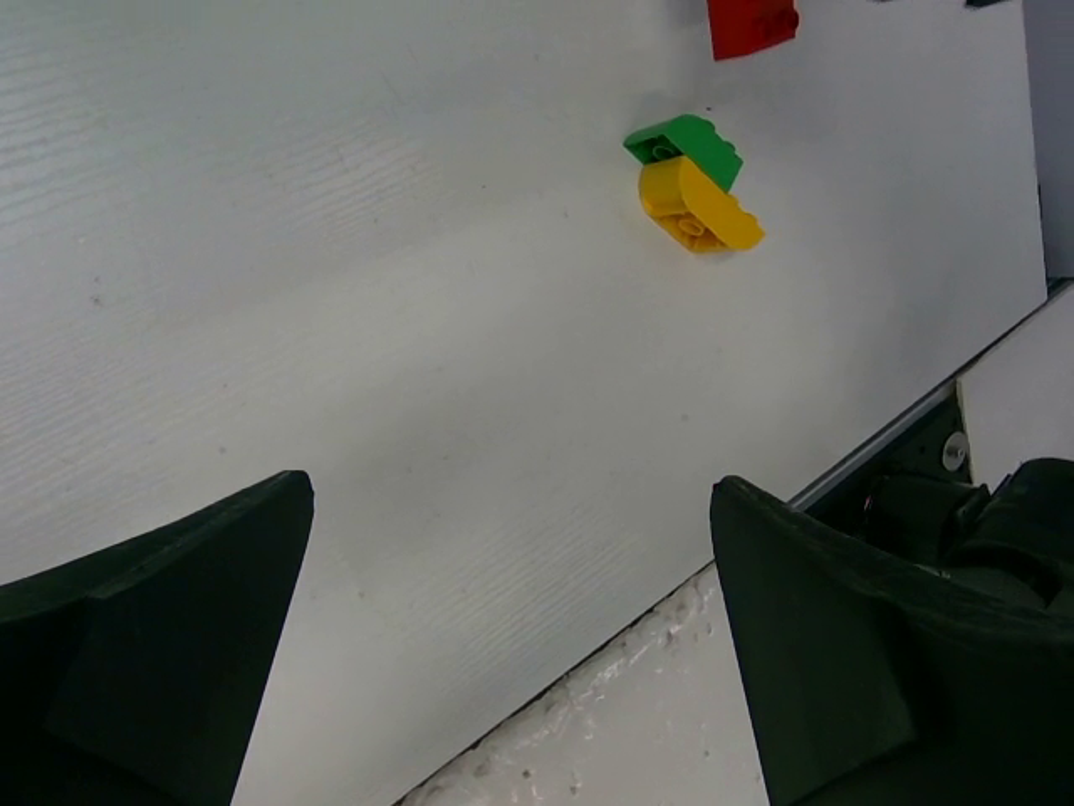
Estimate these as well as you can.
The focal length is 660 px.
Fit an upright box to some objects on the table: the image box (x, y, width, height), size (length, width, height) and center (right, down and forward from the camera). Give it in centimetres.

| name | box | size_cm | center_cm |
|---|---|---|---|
| green toy block | [624, 114, 119, 77] | [4.6, 2.0, 3.1] | [7.0, -12.1, 31.9] |
| yellow toy block | [639, 156, 125, 96] | [6.1, 2.2, 3.2] | [7.6, -9.3, 32.7] |

